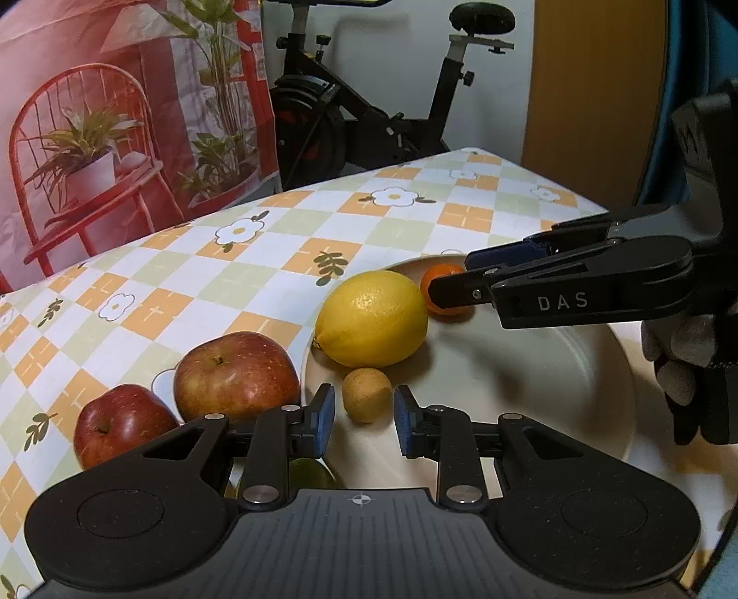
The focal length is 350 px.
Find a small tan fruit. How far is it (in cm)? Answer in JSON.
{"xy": [365, 390], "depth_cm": 17.1}
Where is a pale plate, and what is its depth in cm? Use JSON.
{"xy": [567, 377], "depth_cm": 19.1}
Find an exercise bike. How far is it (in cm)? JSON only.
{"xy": [316, 140], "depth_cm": 122.1}
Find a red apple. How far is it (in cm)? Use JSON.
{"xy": [236, 375], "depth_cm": 15.1}
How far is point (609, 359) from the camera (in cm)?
17.8
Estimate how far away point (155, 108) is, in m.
0.681
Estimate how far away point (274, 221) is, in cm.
36.6
